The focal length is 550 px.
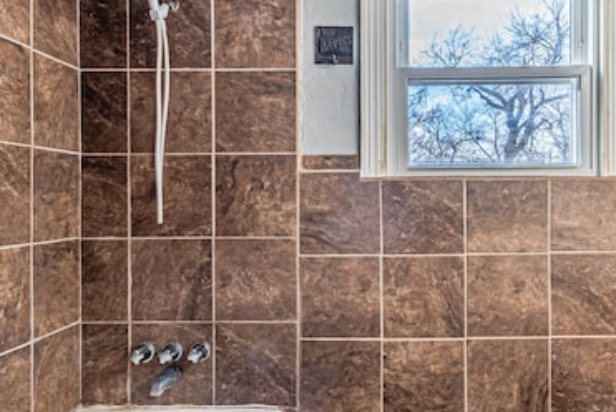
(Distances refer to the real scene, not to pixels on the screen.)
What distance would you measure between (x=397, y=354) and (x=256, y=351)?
0.47m

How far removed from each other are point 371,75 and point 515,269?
0.81m

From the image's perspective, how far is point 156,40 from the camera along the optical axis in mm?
1841

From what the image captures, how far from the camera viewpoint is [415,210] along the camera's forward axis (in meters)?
1.81

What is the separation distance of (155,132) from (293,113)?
454 mm

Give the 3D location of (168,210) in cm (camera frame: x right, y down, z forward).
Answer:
(-45, 1, 186)

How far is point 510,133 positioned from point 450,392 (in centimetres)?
90

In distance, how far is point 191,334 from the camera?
187 centimetres

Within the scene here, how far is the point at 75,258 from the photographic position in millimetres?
1874

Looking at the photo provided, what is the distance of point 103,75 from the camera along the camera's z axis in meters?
1.88

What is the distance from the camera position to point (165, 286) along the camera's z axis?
6.13ft

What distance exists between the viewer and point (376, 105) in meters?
1.82

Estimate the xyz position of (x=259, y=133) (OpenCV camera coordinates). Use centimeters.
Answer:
(-15, -24, 183)

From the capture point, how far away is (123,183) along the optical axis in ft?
6.17

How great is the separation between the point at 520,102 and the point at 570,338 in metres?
0.81

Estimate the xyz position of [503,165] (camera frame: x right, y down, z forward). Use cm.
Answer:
(67, -14, 182)

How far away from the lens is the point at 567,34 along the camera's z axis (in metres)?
1.82

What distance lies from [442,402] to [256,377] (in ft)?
2.03
